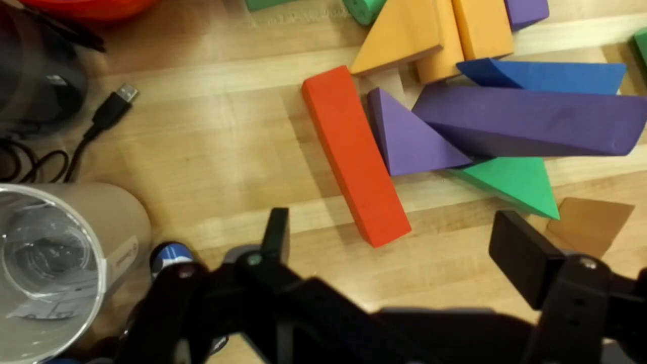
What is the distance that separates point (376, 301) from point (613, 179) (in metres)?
0.274

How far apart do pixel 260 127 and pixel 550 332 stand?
27.9 cm

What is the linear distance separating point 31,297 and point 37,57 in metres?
0.155

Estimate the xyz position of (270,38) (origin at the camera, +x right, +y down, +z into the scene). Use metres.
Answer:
(-0.046, -0.125, 0.322)

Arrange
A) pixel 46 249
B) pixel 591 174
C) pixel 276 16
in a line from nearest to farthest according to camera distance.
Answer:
pixel 46 249 < pixel 276 16 < pixel 591 174

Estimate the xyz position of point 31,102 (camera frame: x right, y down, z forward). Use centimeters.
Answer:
(-19.0, -5.1, 24.1)

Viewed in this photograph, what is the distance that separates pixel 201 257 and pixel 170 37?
189 mm

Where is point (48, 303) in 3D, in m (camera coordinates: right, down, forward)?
(-0.179, 0.079, 0.241)

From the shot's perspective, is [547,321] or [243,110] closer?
[547,321]

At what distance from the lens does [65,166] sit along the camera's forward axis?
0.299 meters

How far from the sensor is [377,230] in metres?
0.305

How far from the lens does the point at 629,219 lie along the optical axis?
0.386m

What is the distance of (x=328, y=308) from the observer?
8.6 cm

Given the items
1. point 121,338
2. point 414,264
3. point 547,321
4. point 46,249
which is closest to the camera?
point 547,321

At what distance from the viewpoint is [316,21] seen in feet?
1.073

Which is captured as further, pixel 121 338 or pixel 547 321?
pixel 121 338

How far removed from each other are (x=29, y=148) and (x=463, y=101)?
35.1cm

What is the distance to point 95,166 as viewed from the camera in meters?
0.307

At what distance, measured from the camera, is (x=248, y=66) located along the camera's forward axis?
32.1cm

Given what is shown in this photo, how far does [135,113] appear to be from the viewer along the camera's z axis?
31.0cm

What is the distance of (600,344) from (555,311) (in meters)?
0.011

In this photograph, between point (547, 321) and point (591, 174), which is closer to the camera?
point (547, 321)

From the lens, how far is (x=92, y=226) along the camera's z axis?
0.664 ft
